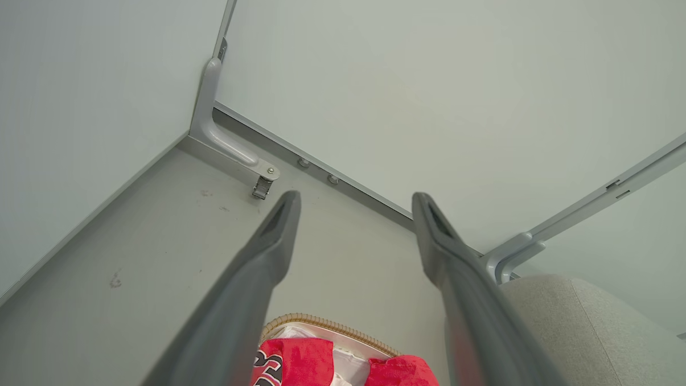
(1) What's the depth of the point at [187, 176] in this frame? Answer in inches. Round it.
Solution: Roughly 24 in from the viewpoint.
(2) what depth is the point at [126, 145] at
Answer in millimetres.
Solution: The depth is 383 mm.
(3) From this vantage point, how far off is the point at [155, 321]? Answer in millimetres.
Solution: That's 427 mm.
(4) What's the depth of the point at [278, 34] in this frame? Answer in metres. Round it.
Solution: About 0.55 m.
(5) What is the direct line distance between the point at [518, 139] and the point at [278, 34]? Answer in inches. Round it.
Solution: 23 in
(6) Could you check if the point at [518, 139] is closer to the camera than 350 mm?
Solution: no
